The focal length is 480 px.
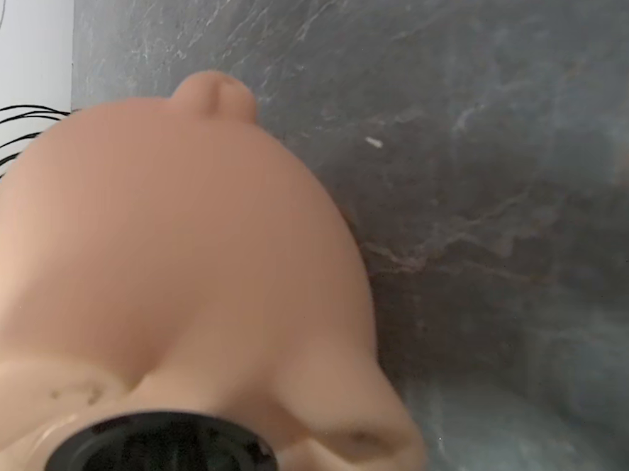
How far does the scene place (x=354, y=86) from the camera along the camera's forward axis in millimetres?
136

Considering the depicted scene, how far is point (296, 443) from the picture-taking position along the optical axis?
87 mm

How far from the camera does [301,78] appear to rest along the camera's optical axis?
154 millimetres

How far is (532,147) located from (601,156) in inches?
0.41

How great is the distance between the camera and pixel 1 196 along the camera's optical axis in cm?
7.8

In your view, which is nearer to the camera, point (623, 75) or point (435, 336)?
point (623, 75)

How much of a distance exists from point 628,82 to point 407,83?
0.042 meters

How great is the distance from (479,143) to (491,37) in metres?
0.020

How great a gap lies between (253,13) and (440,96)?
90 millimetres

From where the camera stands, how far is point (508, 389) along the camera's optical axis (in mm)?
109

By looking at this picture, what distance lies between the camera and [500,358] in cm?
11.0

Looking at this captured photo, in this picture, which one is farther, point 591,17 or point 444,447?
point 444,447

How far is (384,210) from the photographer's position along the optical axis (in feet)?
0.428

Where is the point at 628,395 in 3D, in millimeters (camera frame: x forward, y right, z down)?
(95, 45, 22)

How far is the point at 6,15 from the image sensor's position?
1.620 ft

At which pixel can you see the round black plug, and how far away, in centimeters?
[74, 469], 7.5 centimeters

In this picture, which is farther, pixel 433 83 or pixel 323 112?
pixel 323 112

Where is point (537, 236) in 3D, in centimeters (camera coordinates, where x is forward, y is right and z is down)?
(10.3, 3.7, -0.1)
